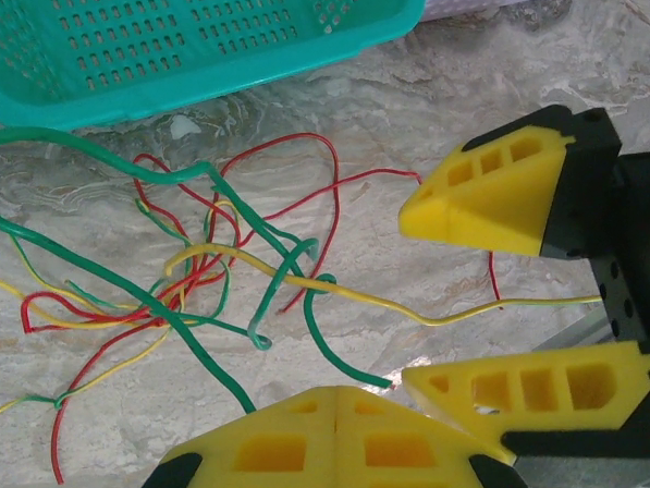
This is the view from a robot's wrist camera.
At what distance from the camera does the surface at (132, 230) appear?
Roughly 30.6 centimetres from the viewpoint.
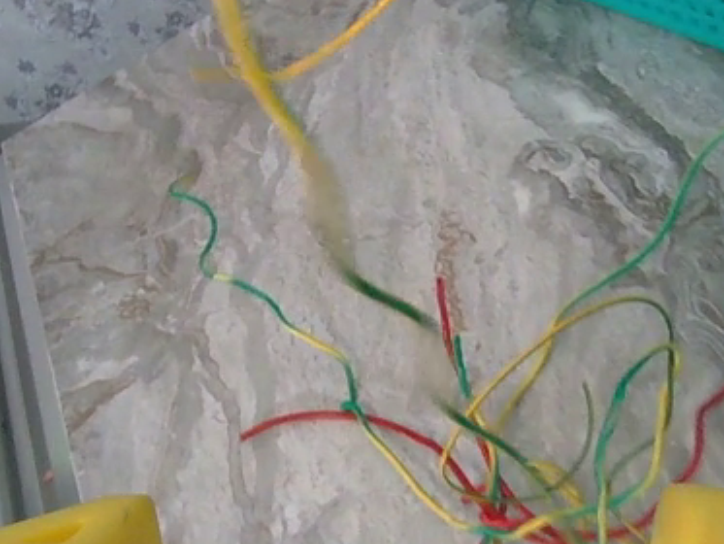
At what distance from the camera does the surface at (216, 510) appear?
Roughly 33.1 centimetres from the viewpoint.
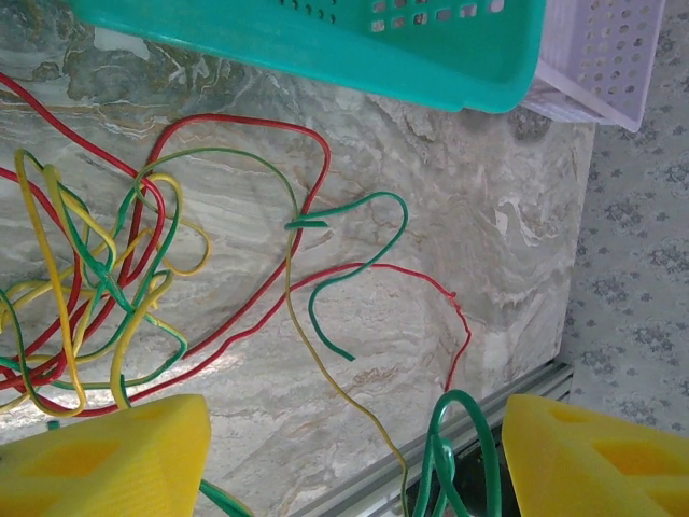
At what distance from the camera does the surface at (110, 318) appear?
Roughly 19.5 centimetres from the viewpoint.
